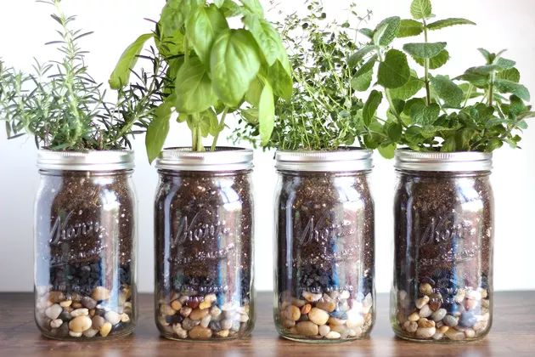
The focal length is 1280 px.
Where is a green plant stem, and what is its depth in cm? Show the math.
Location: (426, 68)
Opposite edges: (425, 19), (428, 104)
Apparent span = √((428 − 425)² + (104 − 19)²) = 85 px
Actual span ≈ 8.2 cm
Depth = focal length × actual span ÷ apparent span = 1280 × 8.2 ÷ 85 = 123.5 cm
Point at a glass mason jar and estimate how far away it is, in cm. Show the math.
Location: (323, 246)
Opposite edges: (323, 152), (323, 341)
Apparent span = 341 − 152 = 189 px
Actual span ≈ 17.7 cm
Depth = focal length × actual span ÷ apparent span = 1280 × 17.7 ÷ 189 = 119.9 cm
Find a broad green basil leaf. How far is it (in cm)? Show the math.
Location: (233, 65)
Opposite edges: (228, 105), (239, 30)
Apparent span = √((239 − 228)² + (105 − 30)²) = 76 px
Actual span ≈ 6.6 cm
Depth = focal length × actual span ÷ apparent span = 1280 × 6.6 ÷ 76 = 111.2 cm
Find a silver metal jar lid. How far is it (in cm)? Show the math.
Location: (205, 160)
Opposite edges: (156, 160), (252, 159)
Apparent span = √((252 − 156)² + (160 − 159)²) = 96 px
Actual span ≈ 9.0 cm
Depth = focal length × actual span ÷ apparent span = 1280 × 9.0 ÷ 96 = 120.0 cm
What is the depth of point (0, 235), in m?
1.467
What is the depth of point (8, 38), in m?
1.448
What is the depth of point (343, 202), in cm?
120.6
